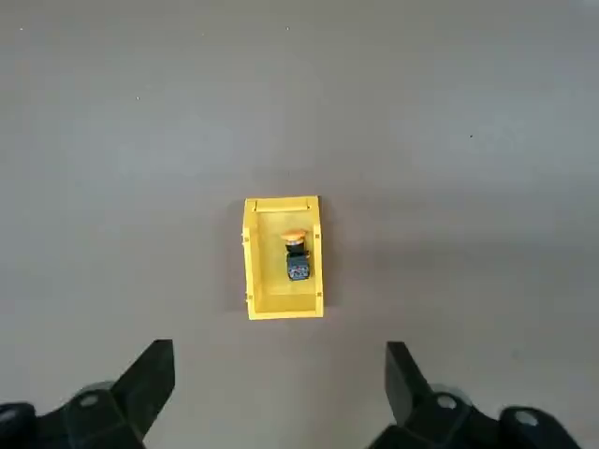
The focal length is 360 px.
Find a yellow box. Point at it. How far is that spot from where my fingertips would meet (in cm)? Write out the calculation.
Where the fingertips would meet: pixel (281, 347), depth ≈ 15.6 cm
Yellow box: pixel (273, 296), depth ≈ 61.0 cm
Forward = object depth - fingertip depth = 61.0 - 15.6 = 45.4 cm
Right of the fingertips ≈ -3.8 cm
Down from the fingertips ≈ 6.2 cm
Distance = √(forward² + right² + down²) = √(45.4² + (-3.8)² + 6.2²) = 46.0 cm
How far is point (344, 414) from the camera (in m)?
0.66
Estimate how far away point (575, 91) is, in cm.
56.7
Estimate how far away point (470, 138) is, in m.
0.58
